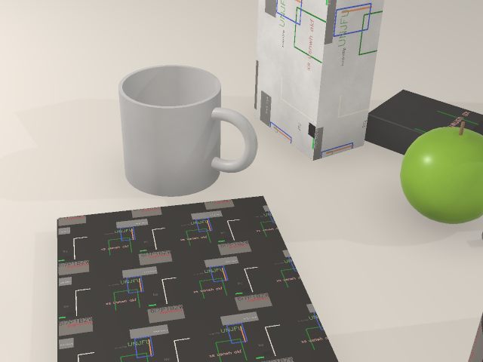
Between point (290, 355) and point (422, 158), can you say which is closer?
point (290, 355)

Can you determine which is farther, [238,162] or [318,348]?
[238,162]

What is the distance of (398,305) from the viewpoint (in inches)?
17.24

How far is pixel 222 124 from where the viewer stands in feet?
2.10

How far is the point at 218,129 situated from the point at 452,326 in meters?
0.23

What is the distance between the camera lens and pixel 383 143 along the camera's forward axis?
23.97 inches

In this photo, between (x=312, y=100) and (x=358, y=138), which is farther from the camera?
(x=358, y=138)

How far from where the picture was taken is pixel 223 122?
64.4cm

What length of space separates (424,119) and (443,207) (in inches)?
5.47

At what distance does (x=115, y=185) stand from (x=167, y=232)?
0.303 feet

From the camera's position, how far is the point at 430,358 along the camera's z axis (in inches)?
15.77

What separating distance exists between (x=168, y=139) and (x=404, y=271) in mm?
196

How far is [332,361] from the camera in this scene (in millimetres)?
380

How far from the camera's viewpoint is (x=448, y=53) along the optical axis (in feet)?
2.64

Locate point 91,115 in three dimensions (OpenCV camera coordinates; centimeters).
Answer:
(-14.3, -6.3, 65.0)

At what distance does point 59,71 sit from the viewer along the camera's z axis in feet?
2.41

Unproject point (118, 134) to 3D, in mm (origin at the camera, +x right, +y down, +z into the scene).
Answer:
(-112, -42, 619)
